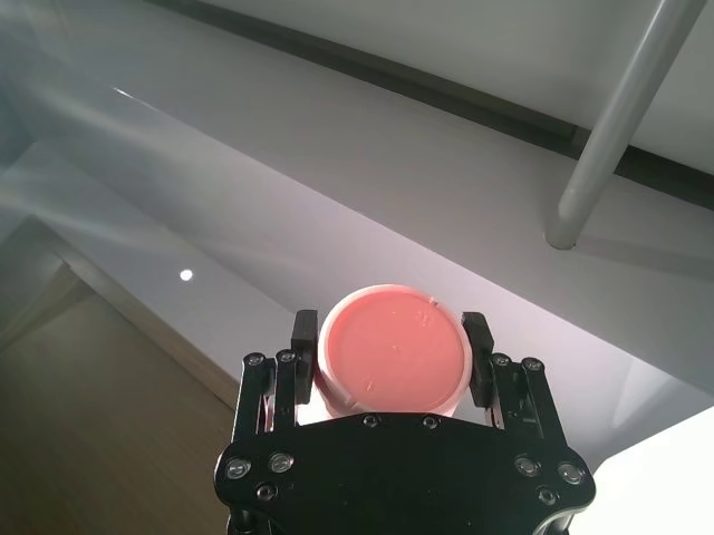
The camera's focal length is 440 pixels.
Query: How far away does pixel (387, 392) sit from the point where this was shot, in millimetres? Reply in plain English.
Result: The estimated depth of pixel (387, 392) from the camera is 142 millimetres.
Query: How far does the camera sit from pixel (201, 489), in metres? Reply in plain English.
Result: Relative to the camera, pixel (201, 489) sits at a depth of 1.094 metres.
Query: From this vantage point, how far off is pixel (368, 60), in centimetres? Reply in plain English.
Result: The depth of pixel (368, 60) is 108.1 centimetres.
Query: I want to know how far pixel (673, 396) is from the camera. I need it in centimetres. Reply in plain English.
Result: Along the camera's viewing axis, pixel (673, 396) is 56.9 centimetres out.
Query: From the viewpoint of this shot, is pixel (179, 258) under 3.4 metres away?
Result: Yep.
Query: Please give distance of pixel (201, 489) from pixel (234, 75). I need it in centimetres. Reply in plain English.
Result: Pixel (234, 75) lies at a distance from pixel (201, 489) of about 104.1 centimetres.
